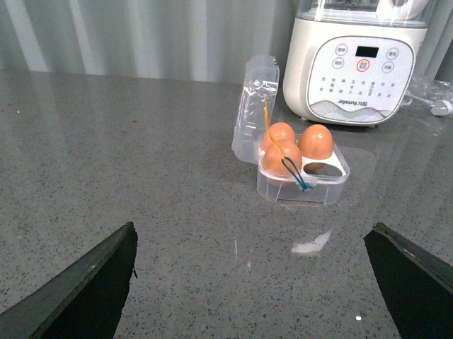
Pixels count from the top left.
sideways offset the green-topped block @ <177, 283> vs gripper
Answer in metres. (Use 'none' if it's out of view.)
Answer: none
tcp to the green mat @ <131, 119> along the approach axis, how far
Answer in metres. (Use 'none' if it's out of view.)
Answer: none
